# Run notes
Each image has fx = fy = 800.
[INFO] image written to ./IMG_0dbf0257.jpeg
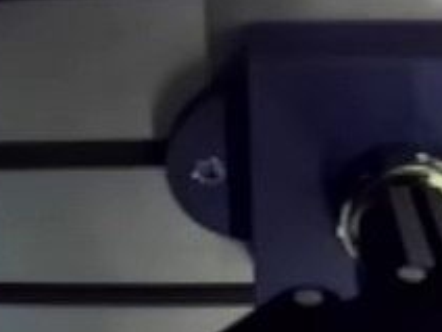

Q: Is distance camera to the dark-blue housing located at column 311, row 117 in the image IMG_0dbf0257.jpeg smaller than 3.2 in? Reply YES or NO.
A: NO
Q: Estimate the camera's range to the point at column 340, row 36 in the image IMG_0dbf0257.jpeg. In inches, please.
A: about 7.4 in
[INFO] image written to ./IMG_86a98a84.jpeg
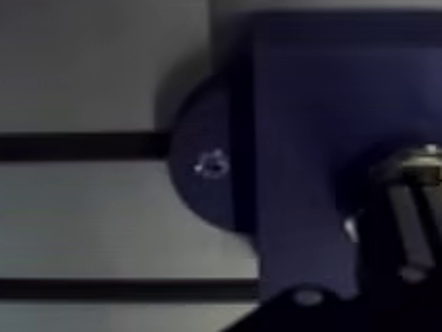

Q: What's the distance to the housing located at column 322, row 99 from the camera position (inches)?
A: about 6.9 in
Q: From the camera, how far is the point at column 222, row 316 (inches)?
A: about 9.5 in
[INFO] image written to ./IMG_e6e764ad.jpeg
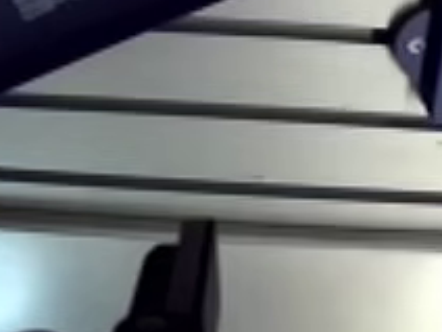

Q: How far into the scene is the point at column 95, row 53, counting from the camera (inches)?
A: about 15.8 in
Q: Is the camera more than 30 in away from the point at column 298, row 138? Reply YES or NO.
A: NO
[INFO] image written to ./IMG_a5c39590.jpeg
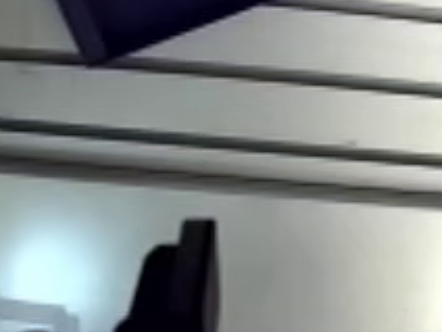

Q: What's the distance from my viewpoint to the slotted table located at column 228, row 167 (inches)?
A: about 21.3 in
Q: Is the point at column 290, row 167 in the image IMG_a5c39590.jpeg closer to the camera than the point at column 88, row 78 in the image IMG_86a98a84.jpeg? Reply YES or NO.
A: NO
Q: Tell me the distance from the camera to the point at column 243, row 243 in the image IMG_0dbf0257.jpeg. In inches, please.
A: about 9.1 in
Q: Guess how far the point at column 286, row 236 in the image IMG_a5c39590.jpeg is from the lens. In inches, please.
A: about 21.5 in
